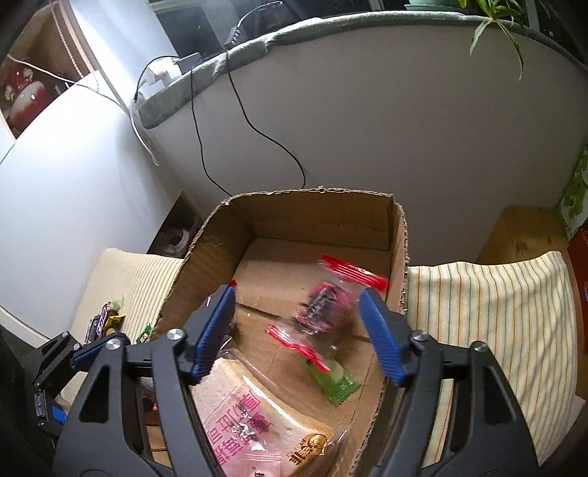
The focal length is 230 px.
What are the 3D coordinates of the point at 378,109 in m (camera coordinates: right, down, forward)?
(0.146, -0.216, 0.337)

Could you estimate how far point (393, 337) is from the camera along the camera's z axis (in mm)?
74

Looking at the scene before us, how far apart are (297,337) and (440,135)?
1.364 feet

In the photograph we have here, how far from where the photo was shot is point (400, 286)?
115mm

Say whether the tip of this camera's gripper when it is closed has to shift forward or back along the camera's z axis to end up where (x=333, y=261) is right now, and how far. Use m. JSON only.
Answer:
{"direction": "forward", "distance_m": 0.044}

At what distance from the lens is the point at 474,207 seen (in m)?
0.431

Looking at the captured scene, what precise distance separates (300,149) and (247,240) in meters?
0.285

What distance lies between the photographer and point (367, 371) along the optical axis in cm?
13.7

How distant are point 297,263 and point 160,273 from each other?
0.694 ft

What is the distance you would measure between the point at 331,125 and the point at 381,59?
162 millimetres

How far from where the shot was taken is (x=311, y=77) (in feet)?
1.053

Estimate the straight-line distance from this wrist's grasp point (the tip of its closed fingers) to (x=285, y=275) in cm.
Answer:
8.2

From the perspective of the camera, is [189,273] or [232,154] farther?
[232,154]

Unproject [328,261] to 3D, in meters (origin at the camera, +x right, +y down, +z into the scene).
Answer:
(0.026, 0.023, 0.174)

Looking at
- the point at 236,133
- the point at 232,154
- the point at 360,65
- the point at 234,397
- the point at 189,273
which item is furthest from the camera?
the point at 232,154

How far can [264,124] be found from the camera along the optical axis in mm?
422

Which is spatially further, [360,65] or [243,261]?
[360,65]

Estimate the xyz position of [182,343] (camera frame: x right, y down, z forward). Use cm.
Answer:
(-4.1, 4.1, 6.8)

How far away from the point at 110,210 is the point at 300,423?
62.8 centimetres

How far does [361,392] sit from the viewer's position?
0.421ft

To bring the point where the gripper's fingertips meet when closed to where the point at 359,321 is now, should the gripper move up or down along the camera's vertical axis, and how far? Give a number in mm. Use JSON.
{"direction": "down", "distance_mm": 32}

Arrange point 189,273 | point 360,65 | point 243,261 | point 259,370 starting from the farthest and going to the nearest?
point 360,65
point 243,261
point 189,273
point 259,370

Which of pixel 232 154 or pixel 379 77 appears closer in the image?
pixel 379 77

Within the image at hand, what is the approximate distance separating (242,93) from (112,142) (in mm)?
399

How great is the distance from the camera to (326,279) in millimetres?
192

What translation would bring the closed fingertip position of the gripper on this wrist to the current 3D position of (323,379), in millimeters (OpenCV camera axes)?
(19, 71, 11)

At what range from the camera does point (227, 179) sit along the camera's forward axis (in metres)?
0.578
